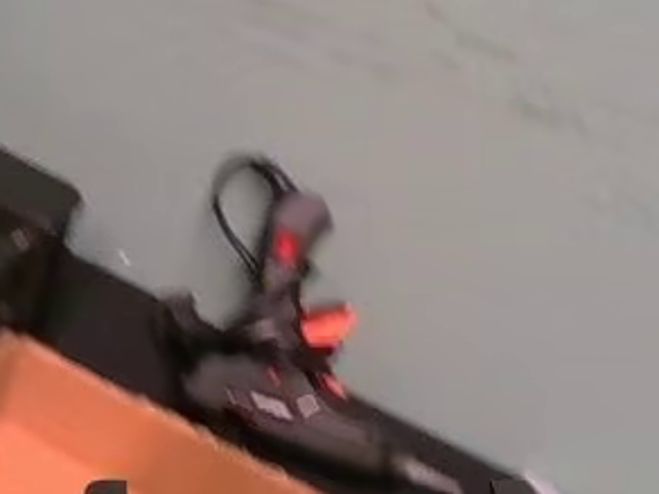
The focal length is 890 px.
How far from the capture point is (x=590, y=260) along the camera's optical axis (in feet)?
1.208

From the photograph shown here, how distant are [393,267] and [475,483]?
10.7 cm

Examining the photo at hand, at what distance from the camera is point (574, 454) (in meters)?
0.409

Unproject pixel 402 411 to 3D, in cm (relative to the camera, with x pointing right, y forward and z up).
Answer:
(3.4, 42.5, -7.8)

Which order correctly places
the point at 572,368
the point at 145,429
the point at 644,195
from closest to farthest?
the point at 145,429 → the point at 644,195 → the point at 572,368

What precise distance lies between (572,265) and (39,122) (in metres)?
0.252

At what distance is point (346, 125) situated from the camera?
14.67 inches

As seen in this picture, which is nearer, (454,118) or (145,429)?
(145,429)

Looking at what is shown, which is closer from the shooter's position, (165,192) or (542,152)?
(542,152)

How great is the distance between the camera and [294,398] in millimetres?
366

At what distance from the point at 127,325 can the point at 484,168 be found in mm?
178

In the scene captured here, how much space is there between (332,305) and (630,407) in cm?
13.6

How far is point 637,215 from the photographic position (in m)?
0.355

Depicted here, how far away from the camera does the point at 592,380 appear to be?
0.390 meters

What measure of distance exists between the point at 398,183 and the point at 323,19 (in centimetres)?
7.5

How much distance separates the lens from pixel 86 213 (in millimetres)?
432

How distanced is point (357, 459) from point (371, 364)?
61mm

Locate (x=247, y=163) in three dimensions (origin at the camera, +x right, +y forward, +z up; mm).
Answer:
(-37, 391, 37)

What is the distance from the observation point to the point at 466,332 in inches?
15.66

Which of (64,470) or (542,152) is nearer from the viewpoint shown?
(64,470)

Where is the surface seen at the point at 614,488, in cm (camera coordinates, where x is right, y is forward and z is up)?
(12.9, 41.1, -11.0)

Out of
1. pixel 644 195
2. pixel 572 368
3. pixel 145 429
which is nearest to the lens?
pixel 145 429

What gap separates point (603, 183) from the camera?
353 mm
